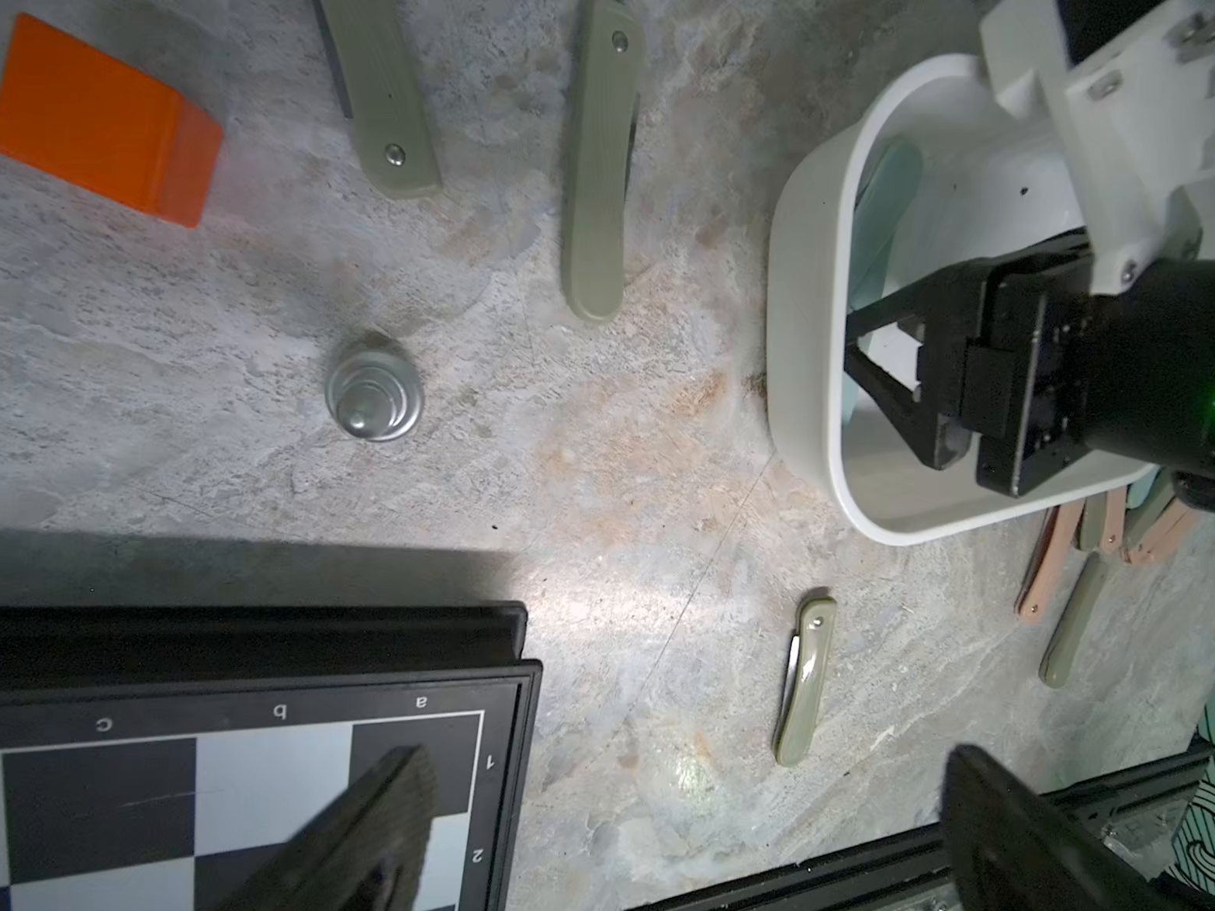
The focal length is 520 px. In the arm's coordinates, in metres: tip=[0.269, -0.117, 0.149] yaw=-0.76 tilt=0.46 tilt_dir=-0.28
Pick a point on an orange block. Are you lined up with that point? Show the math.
Orange block: at (88, 121)
Spot straight below the gripper: (547, 520)
Gap right in the image ≈ -0.102 m
Gap up in the image ≈ 0.116 m
Image right, in the arm's axes = (cos(yaw), sin(yaw)) = (cos(-0.76), sin(-0.76)) = (0.725, -0.689)
Image up, in the arm's axes = (-sin(yaw), cos(yaw)) = (0.689, 0.725)
Move = gap right · image right + gap up · image up = -0.102 · (0.725, -0.689) + 0.116 · (0.689, 0.725) = (0.006, 0.154) m
New position = tip + move = (0.269, -0.117) + (0.006, 0.154) = (0.275, 0.037) m
Distance to move = √(0.006² + 0.154²) = 0.154 m
Lined up (within 0.02 m)? 0.154 ≥ 0.02, so no
